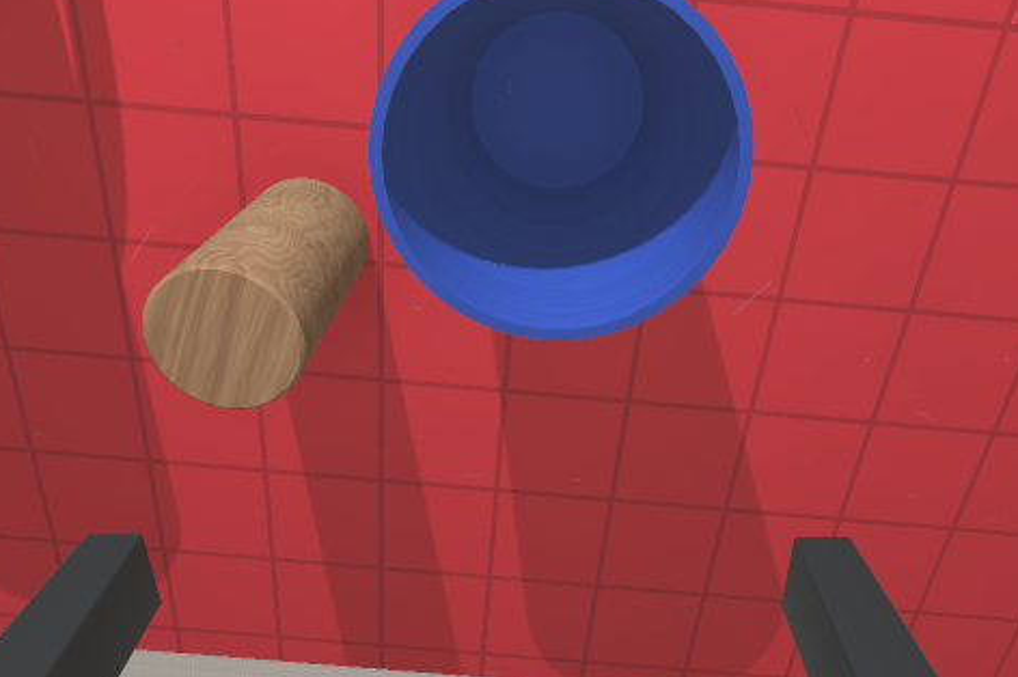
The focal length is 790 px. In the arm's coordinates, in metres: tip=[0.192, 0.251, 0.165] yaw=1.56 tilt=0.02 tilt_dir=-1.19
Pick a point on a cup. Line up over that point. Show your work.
Cup: pixel (561, 147)
Where the gripper would land: (514, 226)
Error right in the picture ≈ 0.016 m
Error up in the picture ≈ 0.028 m
Picture right, in the arm's axes = (cos(yaw), sin(yaw)) = (cos(1.56), sin(1.56)) = (0.011, 1.000)
Picture up, in the arm's axes = (-sin(yaw), cos(yaw)) = (-1.000, 0.011)
Move = error right × picture right + error up × picture up = 0.016 × (0.011, 1.000) + 0.028 × (-1.000, 0.011) = (-0.028, 0.016) m
Goal = tip + move = (0.192, 0.251) + (-0.028, 0.016) = (0.164, 0.267) m
Distance to move = √((-0.028)² + 0.016²) = 0.032 m
Lined up to begin with (within 0.02 m)? 0.032 ≥ 0.02, so no
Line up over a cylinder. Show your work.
Cylinder: pixel (257, 296)
Where the gripper would land: (514, 226)
Error right in the picture ≈ -0.060 m
Error up in the picture ≈ 0.008 m (as if seen from straight overhead; perspective puts the point's pixel below the landing spot)
Picture right, in the arm's axes = (cos(yaw), sin(yaw)) = (cos(1.56), sin(1.56)) = (0.011, 1.000)
Picture up, in the arm's axes = (-sin(yaw), cos(yaw)) = (-1.000, 0.011)
Move = error right × picture right + error up × picture up = -0.060 × (0.011, 1.000) + 0.008 × (-1.000, 0.011) = (-0.009, -0.060) m
Goal = tip + move = (0.192, 0.251) + (-0.009, -0.060) = (0.183, 0.191) m
Distance to move = √((-0.009)² + (-0.060)²) = 0.061 m
Lined up to begin with (within 0.02 m)? 0.061 ≥ 0.02, so no
